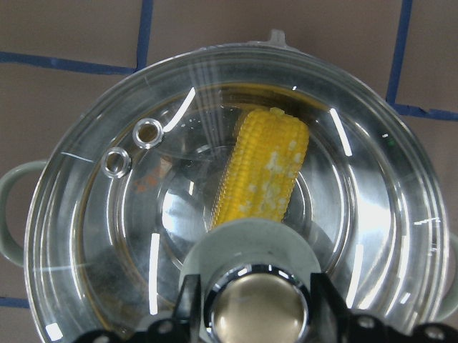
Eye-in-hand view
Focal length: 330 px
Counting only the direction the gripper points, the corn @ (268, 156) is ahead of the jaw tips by 2.9 in.
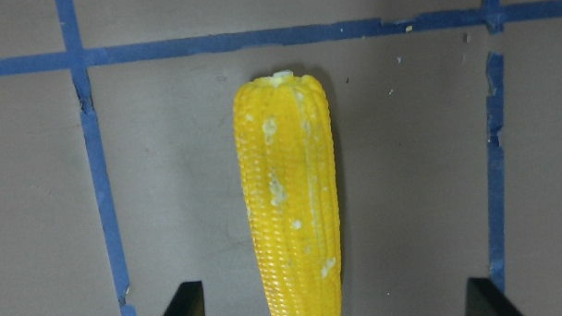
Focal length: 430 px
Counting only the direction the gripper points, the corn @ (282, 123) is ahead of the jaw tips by 2.1 in.
